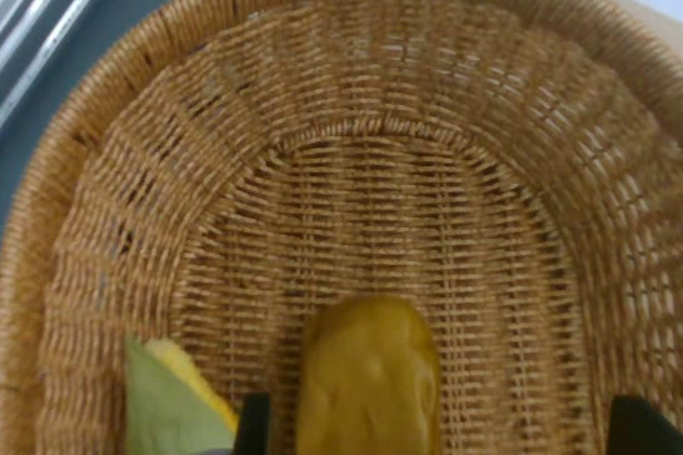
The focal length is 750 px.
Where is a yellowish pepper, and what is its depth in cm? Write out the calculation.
Pixel: (367, 420)
Edges: (298, 423), (438, 414)
Span in pixels = sqrt((438 - 298)^2 + (423 - 414)^2) = 140 px
True span ≈ 4.9 cm
Depth = focal length * true span / span in pixels = 750 * 4.9 / 140 = 26.3 cm
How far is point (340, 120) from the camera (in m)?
0.34
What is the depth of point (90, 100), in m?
0.28
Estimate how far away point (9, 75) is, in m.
0.41
